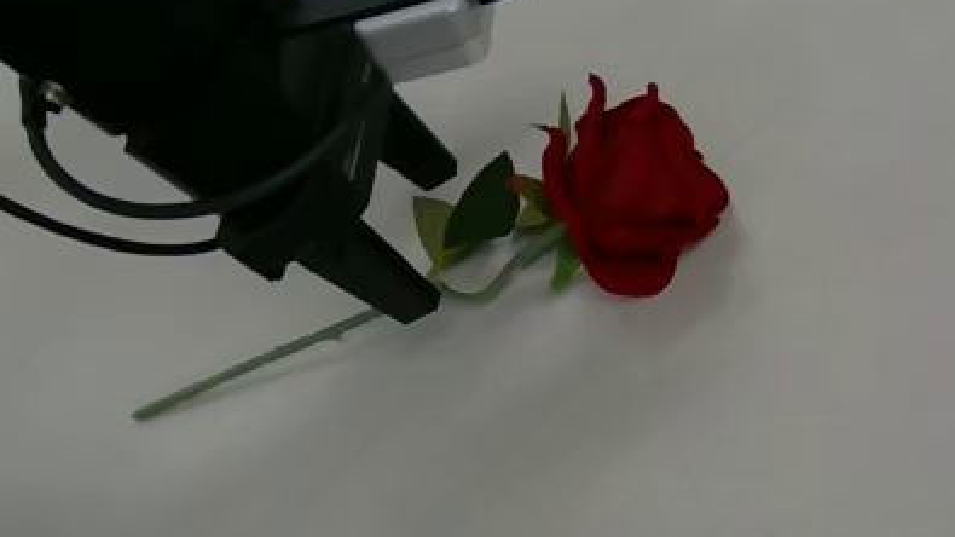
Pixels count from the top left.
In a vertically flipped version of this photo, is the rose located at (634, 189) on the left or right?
right

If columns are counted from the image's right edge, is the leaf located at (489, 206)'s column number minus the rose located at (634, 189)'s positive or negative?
positive

